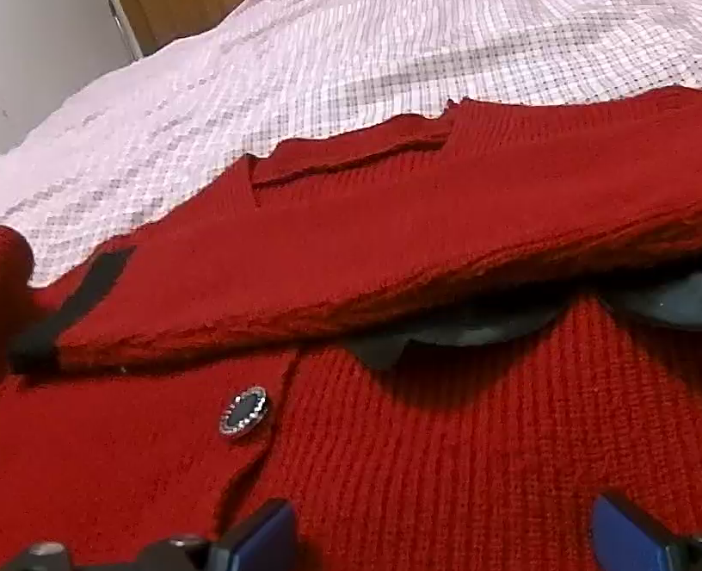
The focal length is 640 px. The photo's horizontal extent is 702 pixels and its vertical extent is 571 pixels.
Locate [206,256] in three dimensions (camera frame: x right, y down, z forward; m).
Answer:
(-0.078, -0.017, 0.340)

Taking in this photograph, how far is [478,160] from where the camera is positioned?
0.313 metres

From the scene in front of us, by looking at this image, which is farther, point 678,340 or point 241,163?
point 241,163

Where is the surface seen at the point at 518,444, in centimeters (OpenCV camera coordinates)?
(4.4, 4.2, 16.2)

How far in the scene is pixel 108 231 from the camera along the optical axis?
1.467 feet

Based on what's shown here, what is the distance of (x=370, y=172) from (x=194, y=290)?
4.68 inches

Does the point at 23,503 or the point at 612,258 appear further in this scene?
the point at 23,503

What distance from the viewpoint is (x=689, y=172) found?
209mm

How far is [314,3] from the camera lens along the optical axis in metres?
1.116

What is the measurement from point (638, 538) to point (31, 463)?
0.254m

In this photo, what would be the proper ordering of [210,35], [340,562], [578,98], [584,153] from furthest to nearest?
[210,35] → [578,98] → [584,153] → [340,562]

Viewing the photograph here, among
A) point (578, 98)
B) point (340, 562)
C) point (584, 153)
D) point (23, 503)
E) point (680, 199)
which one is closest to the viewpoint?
point (340, 562)

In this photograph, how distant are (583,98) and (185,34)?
3.436 meters

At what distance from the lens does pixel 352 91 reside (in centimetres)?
44.8

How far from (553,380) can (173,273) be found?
22.6 cm

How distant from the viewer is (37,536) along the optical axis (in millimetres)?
216

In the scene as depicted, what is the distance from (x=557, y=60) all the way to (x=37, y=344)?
36.7cm

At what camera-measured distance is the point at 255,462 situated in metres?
0.197

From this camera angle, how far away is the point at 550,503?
0.144m

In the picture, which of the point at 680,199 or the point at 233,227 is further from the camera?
the point at 233,227

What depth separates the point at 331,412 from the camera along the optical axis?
0.669 feet

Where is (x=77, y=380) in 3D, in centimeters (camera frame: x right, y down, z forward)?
(-13.6, 4.3, 29.5)

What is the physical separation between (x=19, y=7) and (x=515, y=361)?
3156 millimetres
